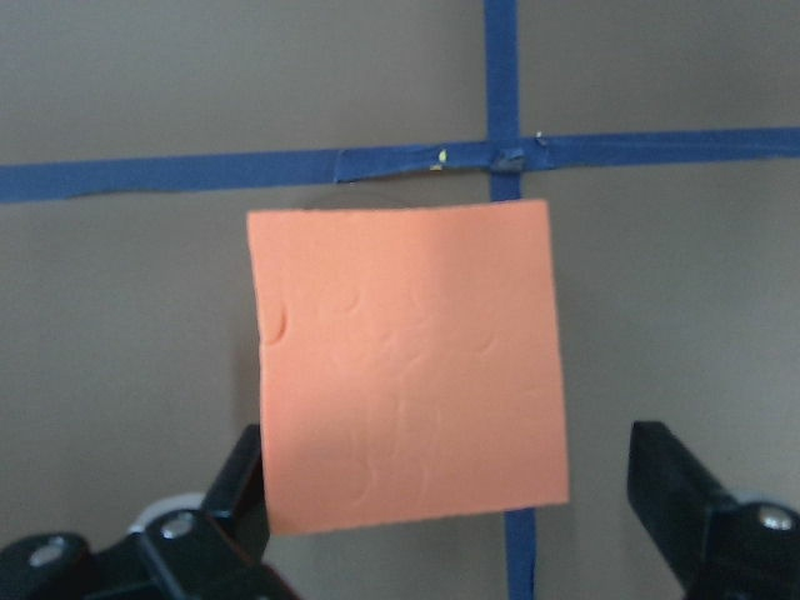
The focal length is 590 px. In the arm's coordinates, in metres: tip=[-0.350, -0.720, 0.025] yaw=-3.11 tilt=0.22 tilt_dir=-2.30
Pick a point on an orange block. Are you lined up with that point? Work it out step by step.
Orange block: pixel (413, 394)
Going straight down, the gripper lands at: (452, 440)
Gap right in the picture ≈ -0.015 m
Gap up in the picture ≈ 0.021 m
Picture right, in the arm's axes = (cos(yaw), sin(yaw)) = (cos(-3.11), sin(-3.11)) = (-1.000, -0.032)
Picture up, in the arm's axes = (-sin(yaw), cos(yaw)) = (0.032, -1.000)
Move = gap right · picture right + gap up · picture up = -0.015 · (-1.000, -0.032) + 0.021 · (0.032, -1.000) = (0.016, -0.021) m
Goal = tip + move = (-0.350, -0.720) + (0.016, -0.021) = (-0.334, -0.741) m
Length of the move = √(0.016² + (-0.021)²) = 0.026 m
Lined up (within 0.02 m)? 0.026 ≥ 0.02, so no
